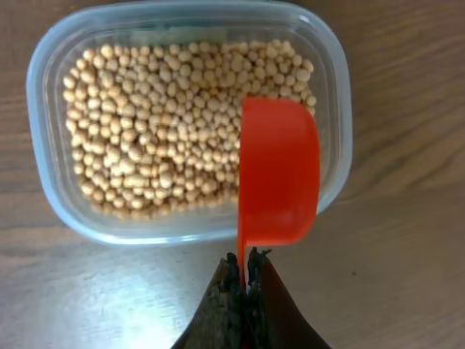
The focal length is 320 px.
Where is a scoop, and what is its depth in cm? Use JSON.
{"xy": [280, 149], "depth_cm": 9.8}
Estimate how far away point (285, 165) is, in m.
0.10
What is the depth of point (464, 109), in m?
0.27
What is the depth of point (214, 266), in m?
0.24
